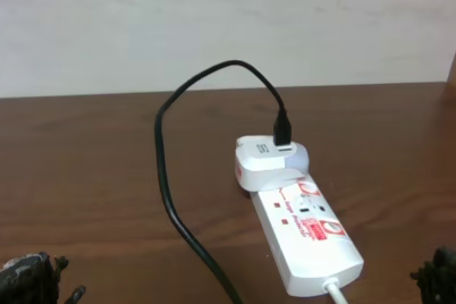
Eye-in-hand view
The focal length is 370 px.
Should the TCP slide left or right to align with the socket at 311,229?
Right

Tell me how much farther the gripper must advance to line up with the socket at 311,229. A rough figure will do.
About 7 in

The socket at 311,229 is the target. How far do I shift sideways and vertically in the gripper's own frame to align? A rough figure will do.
Right: 3 in, down: 5 in

